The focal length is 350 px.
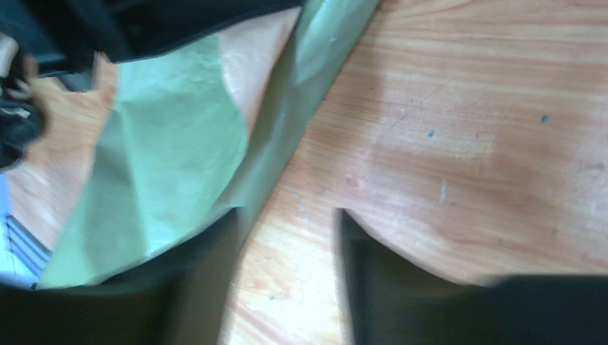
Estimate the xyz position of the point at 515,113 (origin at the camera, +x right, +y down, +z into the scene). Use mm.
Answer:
(90, -25, 147)

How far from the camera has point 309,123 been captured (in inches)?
8.27

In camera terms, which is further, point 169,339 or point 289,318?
point 289,318

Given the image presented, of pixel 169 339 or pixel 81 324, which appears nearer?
pixel 81 324

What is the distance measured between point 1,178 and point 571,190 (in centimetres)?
84.7

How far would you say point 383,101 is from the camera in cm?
18.1

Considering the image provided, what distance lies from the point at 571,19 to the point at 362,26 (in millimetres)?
85

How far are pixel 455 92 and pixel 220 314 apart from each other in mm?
136

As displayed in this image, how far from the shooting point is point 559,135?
0.458 feet

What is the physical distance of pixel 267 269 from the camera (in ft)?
0.836

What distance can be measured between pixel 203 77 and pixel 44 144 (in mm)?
442

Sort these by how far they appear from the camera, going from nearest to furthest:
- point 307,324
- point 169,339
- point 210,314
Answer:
point 169,339 → point 210,314 → point 307,324

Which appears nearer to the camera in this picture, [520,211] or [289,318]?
[520,211]

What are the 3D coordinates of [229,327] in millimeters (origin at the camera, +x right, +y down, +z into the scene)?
(-64, 132, 296)

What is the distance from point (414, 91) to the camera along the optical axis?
17.1 centimetres

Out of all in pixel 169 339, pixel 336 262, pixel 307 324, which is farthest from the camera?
pixel 307 324

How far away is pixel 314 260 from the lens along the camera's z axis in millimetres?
227

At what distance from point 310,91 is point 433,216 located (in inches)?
3.58

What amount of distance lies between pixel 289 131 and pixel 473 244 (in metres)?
0.112

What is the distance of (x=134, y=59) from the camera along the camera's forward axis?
0.137m

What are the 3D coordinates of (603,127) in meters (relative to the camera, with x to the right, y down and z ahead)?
(0.114, -0.017, 0.131)

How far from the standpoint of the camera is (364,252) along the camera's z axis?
0.310 ft

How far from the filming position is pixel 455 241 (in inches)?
6.75
